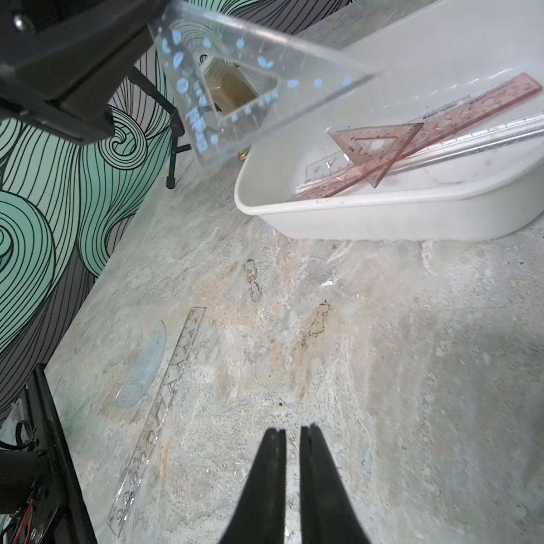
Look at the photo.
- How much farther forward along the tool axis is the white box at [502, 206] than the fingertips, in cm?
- 9.0 centimeters from the fingertips.
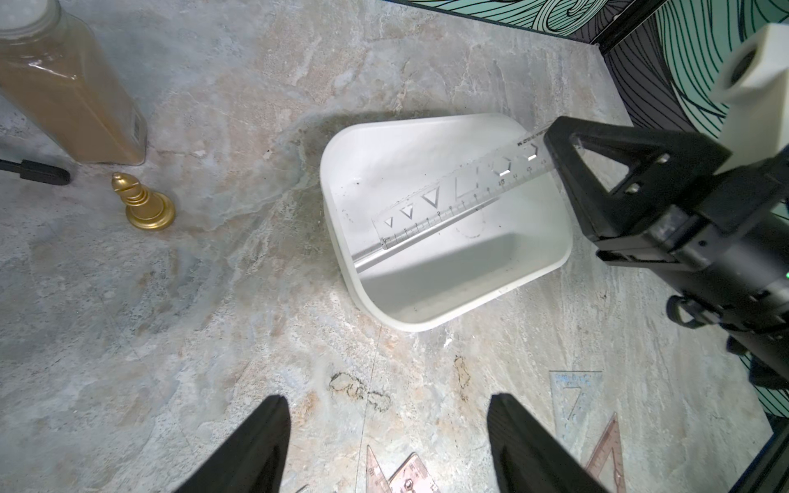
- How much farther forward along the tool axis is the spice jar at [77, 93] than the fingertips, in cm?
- 11.2 centimeters from the fingertips.
